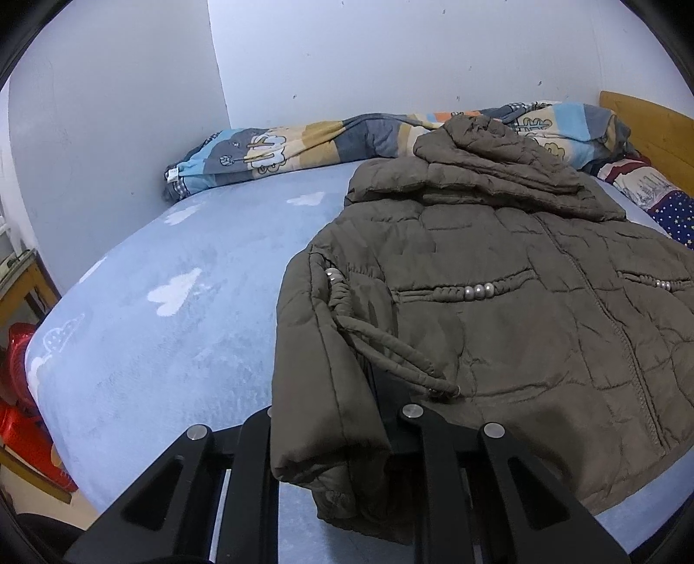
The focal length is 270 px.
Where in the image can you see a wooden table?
(25,278)

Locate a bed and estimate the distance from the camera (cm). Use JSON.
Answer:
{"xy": [174, 304], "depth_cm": 27.9}

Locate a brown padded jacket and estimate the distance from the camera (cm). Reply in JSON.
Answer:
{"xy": [498, 304], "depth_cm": 17.4}

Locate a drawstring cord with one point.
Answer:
(390,346)

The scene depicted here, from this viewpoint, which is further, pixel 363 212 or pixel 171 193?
pixel 171 193

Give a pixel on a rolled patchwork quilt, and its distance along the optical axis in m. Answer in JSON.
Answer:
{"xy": [281, 151], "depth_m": 0.696}

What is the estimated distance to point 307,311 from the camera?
11.3 cm

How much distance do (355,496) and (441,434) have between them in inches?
1.37

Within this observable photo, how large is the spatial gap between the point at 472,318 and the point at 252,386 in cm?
16.1

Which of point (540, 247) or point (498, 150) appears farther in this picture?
point (498, 150)

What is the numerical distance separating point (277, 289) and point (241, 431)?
0.203 metres

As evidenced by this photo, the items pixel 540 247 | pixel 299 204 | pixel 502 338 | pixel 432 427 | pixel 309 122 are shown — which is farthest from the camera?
pixel 309 122

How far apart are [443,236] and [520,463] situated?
0.747ft

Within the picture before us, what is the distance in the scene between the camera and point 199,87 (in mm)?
793

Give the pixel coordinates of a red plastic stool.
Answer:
[22,390]

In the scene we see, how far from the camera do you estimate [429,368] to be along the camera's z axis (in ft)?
0.386

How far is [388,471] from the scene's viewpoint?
0.228ft

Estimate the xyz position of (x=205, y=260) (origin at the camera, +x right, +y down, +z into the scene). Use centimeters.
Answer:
(-20.7, -4.4, 35.6)

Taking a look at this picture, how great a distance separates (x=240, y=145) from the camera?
2.410 feet

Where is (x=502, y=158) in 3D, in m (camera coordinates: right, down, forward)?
(0.239, -0.203, 0.322)

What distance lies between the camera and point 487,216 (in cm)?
27.4

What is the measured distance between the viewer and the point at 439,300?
18.7cm

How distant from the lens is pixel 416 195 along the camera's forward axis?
1.080ft
